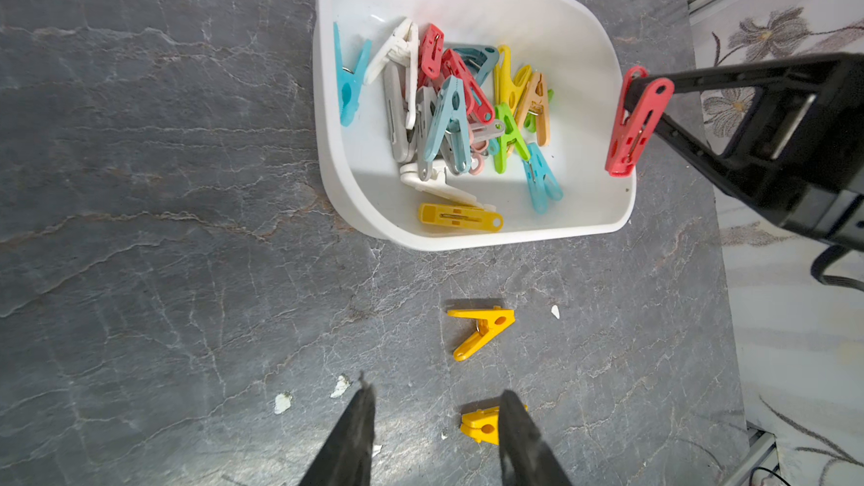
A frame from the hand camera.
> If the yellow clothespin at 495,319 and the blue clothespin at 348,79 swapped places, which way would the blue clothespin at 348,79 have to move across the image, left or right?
Right.
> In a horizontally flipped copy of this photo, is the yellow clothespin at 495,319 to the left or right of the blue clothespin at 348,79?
Left.
